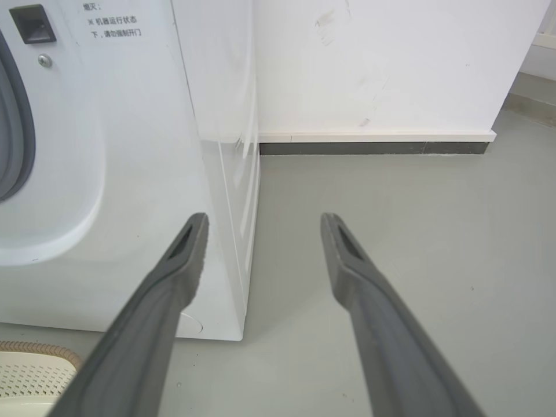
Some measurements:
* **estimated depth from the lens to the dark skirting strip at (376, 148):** 88.2 centimetres
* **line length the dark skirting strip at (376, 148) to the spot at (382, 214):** 25.9 centimetres
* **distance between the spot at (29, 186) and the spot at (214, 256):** 19.9 centimetres
